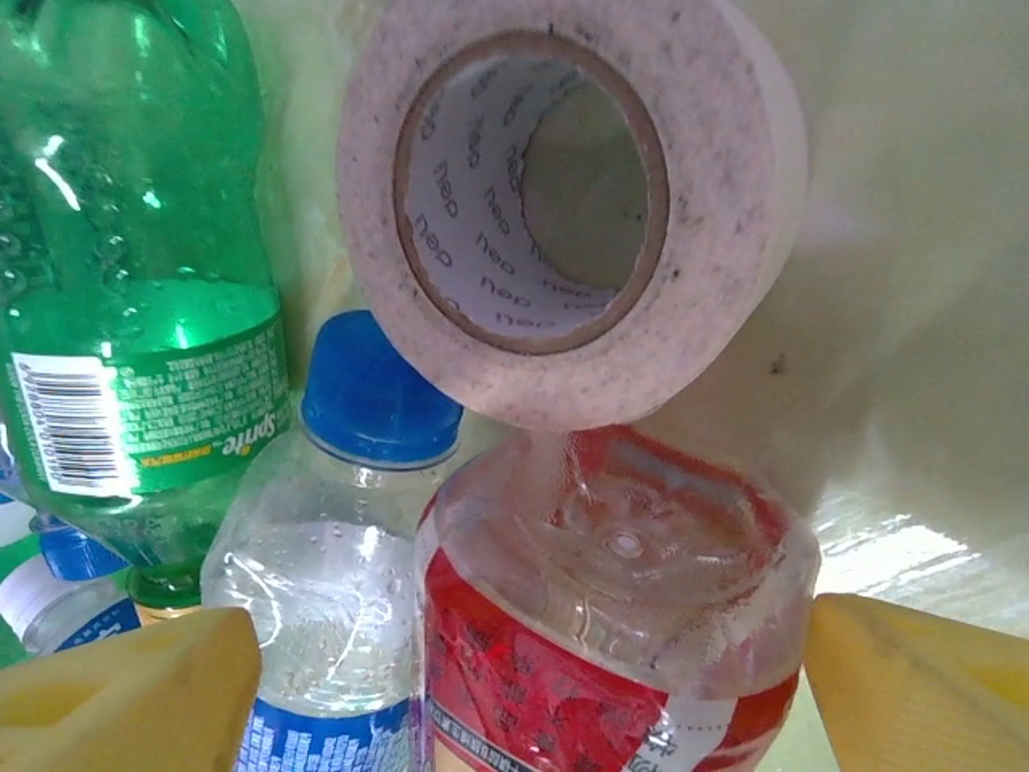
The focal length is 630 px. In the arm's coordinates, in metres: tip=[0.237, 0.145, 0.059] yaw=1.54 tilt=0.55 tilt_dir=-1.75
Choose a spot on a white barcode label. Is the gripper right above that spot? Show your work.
White barcode label: pixel (69, 390)
Going straight down, the gripper lands at: (530, 632)
Gap right in the picture ~ -0.095 m
Gap up in the picture ~ 0.027 m
Picture right, in the arm's axes = (cos(yaw), sin(yaw)) = (cos(1.54), sin(1.54)) = (0.031, 1.000)
Picture up, in the arm's axes = (-sin(yaw), cos(yaw)) = (-1.000, 0.031)
Move = gap right * picture right + gap up * picture up = -0.095 * (0.031, 1.000) + 0.027 * (-1.000, 0.031) = (-0.030, -0.094) m
New position = tip + move = (0.237, 0.145) + (-0.030, -0.094) = (0.207, 0.051) m
Length of the move = sqrt((-0.030)**2 + (-0.094)**2) = 0.099 m
Lined up (within 0.02 m)? 0.099 >= 0.02, so no
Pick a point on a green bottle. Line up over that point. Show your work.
Green bottle: pixel (145, 354)
Going straight down, the gripper lands at: (530, 632)
Gap right in the picture ~ -0.085 m
Gap up in the picture ~ 0.032 m
Picture right, in the arm's axes = (cos(yaw), sin(yaw)) = (cos(1.54), sin(1.54)) = (0.031, 1.000)
Picture up, in the arm's axes = (-sin(yaw), cos(yaw)) = (-1.000, 0.031)
Move = gap right * picture right + gap up * picture up = -0.085 * (0.031, 1.000) + 0.032 * (-1.000, 0.031) = (-0.035, -0.084) m
New position = tip + move = (0.237, 0.145) + (-0.035, -0.084) = (0.202, 0.061) m
Length of the move = sqrt((-0.035)**2 + (-0.084)**2) = 0.091 m
Lined up before moving (within 0.02 m)? 0.091 >= 0.02, so no
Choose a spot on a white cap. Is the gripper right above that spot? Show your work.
White cap: pixel (29, 587)
Going straight down, the gripper lands at: (530, 632)
Gap right in the picture ~ -0.207 m
Gap up in the picture ~ -0.071 m (as if seen from straight overhead; perspective puts the point's pixel above the landing spot)
Picture right, in the arm's axes = (cos(yaw), sin(yaw)) = (cos(1.54), sin(1.54)) = (0.031, 1.000)
Picture up, in the arm's axes = (-sin(yaw), cos(yaw)) = (-1.000, 0.031)
Move = gap right * picture right + gap up * picture up = -0.207 * (0.031, 1.000) + (-0.071) * (-1.000, 0.031) = (0.065, -0.209) m
New position = tip + move = (0.237, 0.145) + (0.065, -0.209) = (0.302, -0.064) m
Length of the move = sqrt(0.065**2 + (-0.209)**2) = 0.219 m
Lined up (within 0.02 m)? 0.219 >= 0.02, so no
